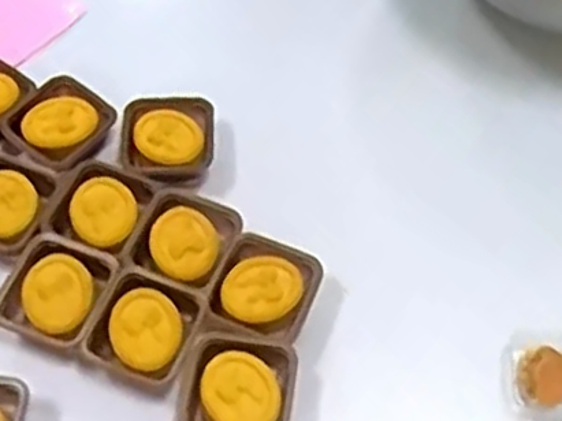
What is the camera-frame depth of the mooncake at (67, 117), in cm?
62.0
